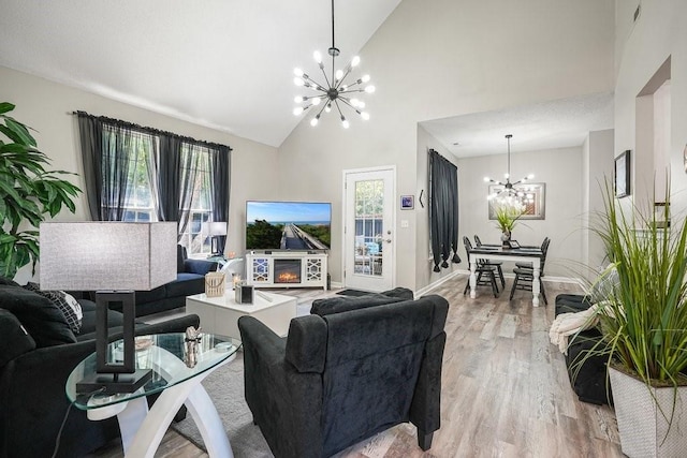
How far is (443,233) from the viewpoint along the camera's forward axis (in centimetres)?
604

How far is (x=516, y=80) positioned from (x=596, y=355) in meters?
3.58

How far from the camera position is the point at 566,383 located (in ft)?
8.06

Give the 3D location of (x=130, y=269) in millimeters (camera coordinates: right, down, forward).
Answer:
(-741, 142, 1135)

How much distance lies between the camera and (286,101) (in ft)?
18.6

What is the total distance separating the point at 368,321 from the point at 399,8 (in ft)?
17.8

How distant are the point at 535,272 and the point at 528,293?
3.61 ft

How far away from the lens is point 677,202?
86.0 inches

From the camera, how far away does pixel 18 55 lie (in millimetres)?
3357

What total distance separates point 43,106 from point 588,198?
7853 mm

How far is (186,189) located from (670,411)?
548cm

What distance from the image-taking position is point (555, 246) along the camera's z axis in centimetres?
662

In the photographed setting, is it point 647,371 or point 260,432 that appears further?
point 260,432

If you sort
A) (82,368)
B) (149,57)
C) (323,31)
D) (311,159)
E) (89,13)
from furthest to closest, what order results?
(311,159) → (323,31) → (149,57) → (89,13) → (82,368)

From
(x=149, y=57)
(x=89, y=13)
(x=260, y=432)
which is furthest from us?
(x=149, y=57)

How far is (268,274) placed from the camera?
563 cm

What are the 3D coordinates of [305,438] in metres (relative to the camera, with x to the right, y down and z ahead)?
(-0.16, 0.85, 1.33)

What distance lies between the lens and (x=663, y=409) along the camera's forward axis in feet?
5.00

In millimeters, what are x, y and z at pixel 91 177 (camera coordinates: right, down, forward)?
(-3030, -620, 3930)

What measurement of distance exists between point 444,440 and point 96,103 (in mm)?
5058

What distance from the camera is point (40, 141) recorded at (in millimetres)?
3568

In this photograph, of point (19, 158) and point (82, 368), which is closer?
point (82, 368)

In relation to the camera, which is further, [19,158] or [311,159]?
[311,159]
